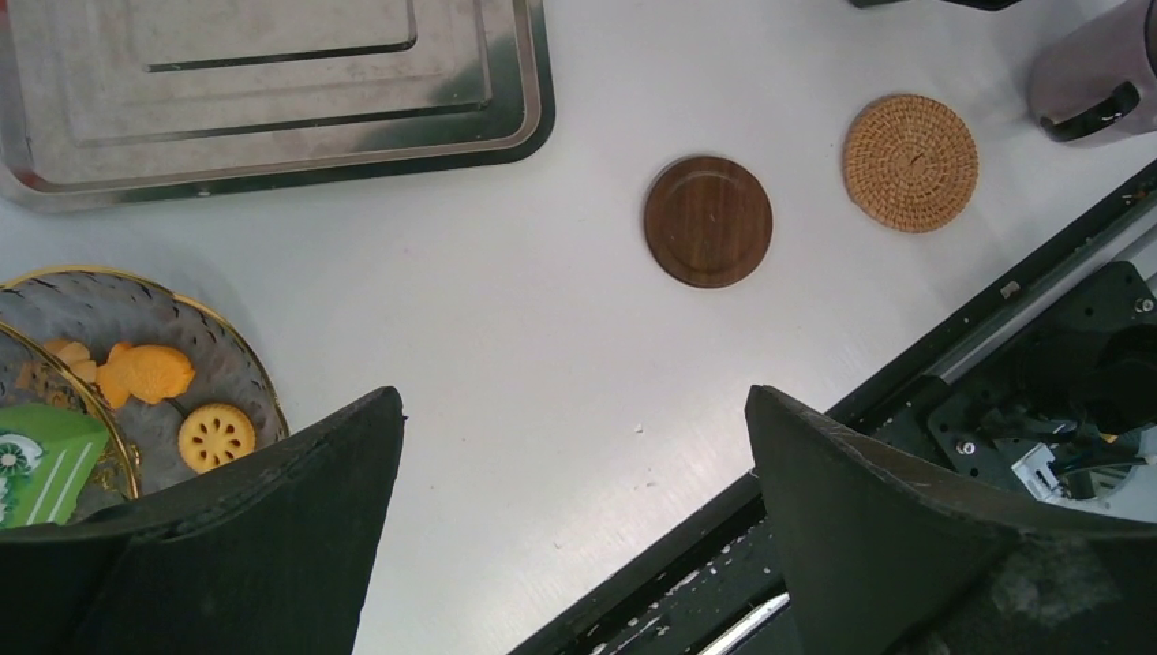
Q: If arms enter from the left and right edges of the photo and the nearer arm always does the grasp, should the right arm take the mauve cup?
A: yes
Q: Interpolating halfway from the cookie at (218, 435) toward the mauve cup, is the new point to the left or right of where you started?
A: right
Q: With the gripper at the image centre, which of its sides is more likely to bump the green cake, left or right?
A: left
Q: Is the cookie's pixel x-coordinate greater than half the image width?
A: no
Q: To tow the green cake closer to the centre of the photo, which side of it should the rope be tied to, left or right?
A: right
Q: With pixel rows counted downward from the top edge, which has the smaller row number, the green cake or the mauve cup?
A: the mauve cup
